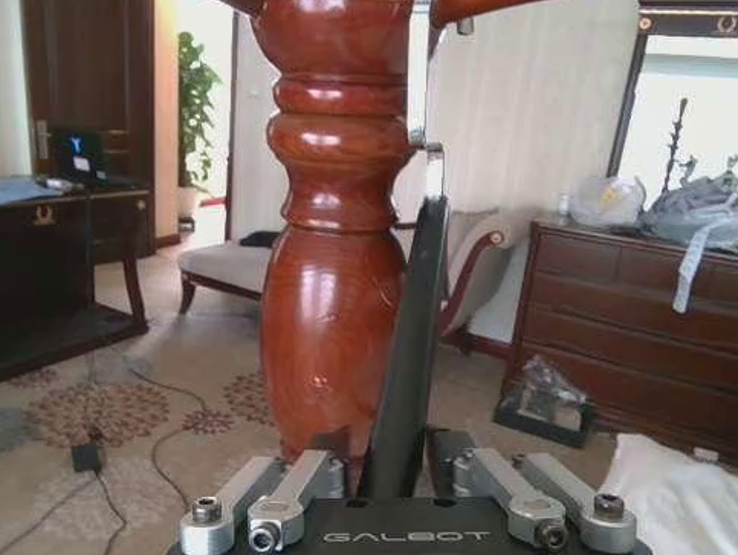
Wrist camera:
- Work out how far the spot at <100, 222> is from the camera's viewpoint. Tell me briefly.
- 9.4 ft from the camera.
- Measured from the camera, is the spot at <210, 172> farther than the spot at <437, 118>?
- yes
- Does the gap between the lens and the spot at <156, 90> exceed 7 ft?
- yes
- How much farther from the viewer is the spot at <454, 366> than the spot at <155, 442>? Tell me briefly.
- It's 3.4 ft deeper.
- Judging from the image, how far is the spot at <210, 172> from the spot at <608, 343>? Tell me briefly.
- Best guess: 13.8 ft.
